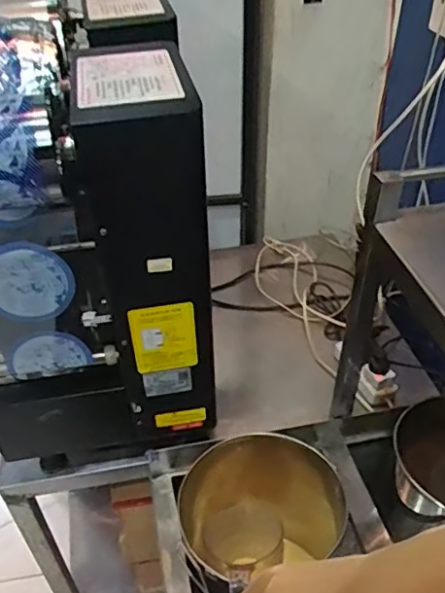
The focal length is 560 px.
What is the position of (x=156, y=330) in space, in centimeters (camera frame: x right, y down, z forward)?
(-8.8, 4.6, 74.9)

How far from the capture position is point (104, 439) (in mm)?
867

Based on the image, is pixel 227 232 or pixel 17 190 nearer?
pixel 17 190

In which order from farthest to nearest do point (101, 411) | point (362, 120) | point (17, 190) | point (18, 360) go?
point (362, 120), point (101, 411), point (18, 360), point (17, 190)

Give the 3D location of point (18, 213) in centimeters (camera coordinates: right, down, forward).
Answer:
(-22.4, -9.0, 62.0)

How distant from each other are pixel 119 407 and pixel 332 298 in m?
0.570

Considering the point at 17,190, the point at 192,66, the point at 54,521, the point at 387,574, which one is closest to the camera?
the point at 387,574

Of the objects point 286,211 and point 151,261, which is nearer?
point 151,261

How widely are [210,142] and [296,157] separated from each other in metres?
0.213

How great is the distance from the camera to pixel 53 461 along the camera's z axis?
2.901 ft

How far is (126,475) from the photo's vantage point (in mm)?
922

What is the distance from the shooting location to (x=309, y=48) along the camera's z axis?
121.6 cm

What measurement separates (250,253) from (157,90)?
2.786 ft

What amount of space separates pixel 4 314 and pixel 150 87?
332mm

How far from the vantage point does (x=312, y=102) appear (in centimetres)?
127.9

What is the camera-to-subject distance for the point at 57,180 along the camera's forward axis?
592mm

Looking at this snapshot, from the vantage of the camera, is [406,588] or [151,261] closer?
[406,588]

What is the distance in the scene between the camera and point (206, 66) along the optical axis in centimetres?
117.8

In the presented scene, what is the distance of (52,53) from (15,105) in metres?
0.136

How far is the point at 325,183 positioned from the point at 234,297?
35.0 centimetres

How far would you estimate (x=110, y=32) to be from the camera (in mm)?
912

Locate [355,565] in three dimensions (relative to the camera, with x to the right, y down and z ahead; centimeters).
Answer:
(7.9, 16.0, 32.3)

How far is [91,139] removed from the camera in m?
0.606
